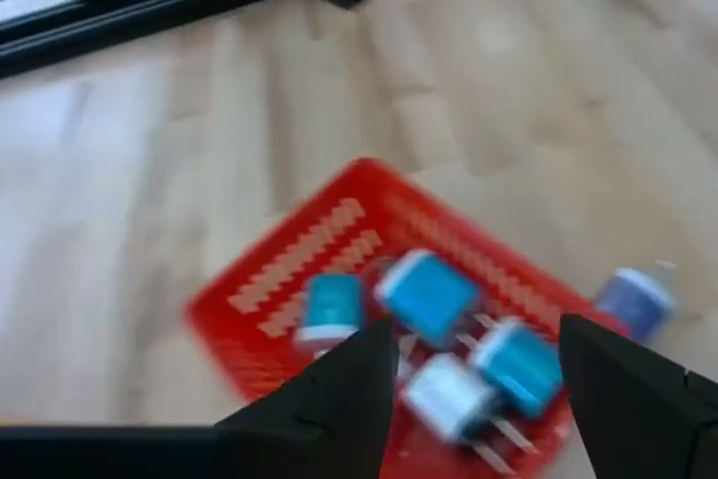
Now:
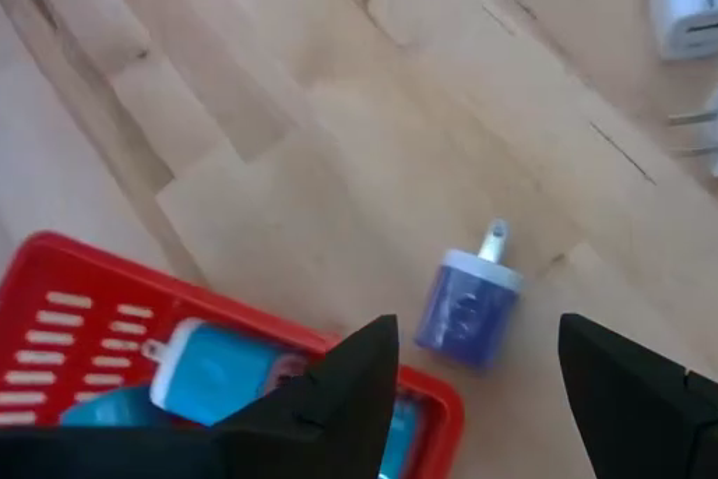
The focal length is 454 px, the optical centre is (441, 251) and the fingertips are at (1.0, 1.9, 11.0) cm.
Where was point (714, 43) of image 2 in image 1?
out of view
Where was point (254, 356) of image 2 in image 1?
[461, 286]
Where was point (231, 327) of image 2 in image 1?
[449, 263]
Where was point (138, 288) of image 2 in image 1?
[393, 218]
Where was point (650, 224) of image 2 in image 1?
out of view
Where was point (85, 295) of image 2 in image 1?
[364, 209]
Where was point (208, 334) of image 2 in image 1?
[433, 264]
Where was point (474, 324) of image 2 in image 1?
[640, 311]
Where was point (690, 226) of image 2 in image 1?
out of view
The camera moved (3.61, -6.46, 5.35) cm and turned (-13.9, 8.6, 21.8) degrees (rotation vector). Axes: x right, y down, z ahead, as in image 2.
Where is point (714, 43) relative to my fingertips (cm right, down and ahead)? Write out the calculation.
Same point in image 1: out of view, so can't triangulate
Depth ≈ 17.0 cm
Right of the camera ≈ 10.4 cm
Down from the camera ≈ -7.9 cm
Offset = (right, down, depth) − fingertips = (10.4, -7.9, 17.0) − (1.0, 1.9, 11.0) = (9.4, -9.8, 6.0) cm
Would the fingertips close on that exact spot? no
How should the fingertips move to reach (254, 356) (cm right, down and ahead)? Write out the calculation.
Same point in image 1: (461, 286)
Lens distortion: small
With the camera's turn undone = (461, 286) rotated by (13.9, -8.6, -21.8) degrees = (385, 180)
Shift in y = 180 − 356 = -176 px
Pixels from centre = 180 − 251 = -71 px
Depth = (focal length × move down − pixels from centre × move ahead) / shift = (454 × (-6.46) − (-71) × 5.35) / (-176) = (-2932.84 − (-379.85)) / (-176) = -2552.99 / (-176) = 14.5 cm
Right of the camera = (x − centre x) × depth / focal length = (254 − 441) × 14.5 / 454 = -6.0 cm
Down from the camera = (y − centre y) × depth / focal length = (356 − 251) × 14.5 / 454 = 3.4 cm
Offset = (right, down, depth) − fingertips = (-6.0, 3.4, 14.5) − (1.0, 1.9, 11.0) = (-7.0, 1.5, 3.5) cm
Would the fingertips close on that exact spot? no
